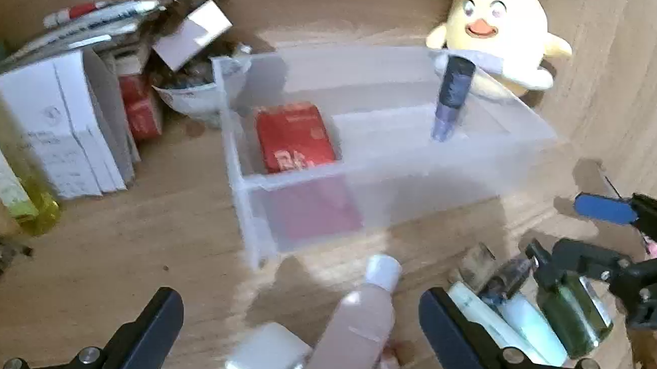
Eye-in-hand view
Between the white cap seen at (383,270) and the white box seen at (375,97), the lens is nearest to the white cap.
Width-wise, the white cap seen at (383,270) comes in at 2.0 centimeters.
